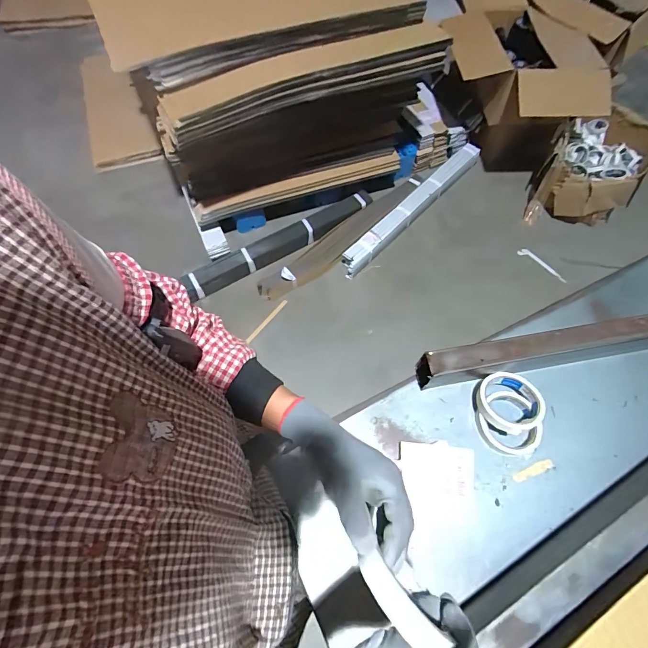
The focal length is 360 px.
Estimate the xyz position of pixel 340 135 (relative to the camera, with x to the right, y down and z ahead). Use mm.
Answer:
(76, -868, 1676)

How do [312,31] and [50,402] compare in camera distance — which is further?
[312,31]

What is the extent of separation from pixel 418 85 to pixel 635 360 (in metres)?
1.328

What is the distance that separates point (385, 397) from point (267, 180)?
1424 mm

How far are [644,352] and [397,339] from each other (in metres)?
0.984

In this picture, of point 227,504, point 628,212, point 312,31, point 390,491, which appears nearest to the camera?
point 227,504

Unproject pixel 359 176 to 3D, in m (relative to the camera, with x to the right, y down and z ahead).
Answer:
(0.168, -0.707, 1.742)

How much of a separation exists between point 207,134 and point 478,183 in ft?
4.573

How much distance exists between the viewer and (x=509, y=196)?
1.865 m

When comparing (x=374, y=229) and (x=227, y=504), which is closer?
(x=227, y=504)

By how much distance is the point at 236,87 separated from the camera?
3.892 feet

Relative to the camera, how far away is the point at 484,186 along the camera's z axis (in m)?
1.905

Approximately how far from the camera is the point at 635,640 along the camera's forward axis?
36.4 cm

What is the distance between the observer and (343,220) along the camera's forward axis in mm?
1734

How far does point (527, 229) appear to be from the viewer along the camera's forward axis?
1846mm

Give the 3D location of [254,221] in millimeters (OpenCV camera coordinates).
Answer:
(-330, -488, 1736)

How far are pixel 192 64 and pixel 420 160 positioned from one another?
45.77 inches

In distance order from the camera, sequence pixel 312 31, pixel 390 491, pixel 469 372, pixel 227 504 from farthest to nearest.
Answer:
pixel 312 31
pixel 469 372
pixel 390 491
pixel 227 504

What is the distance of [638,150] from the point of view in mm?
1640

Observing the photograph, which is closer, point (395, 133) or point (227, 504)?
point (227, 504)

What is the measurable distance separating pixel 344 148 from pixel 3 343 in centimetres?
181.4

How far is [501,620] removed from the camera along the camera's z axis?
407mm

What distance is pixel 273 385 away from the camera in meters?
0.385
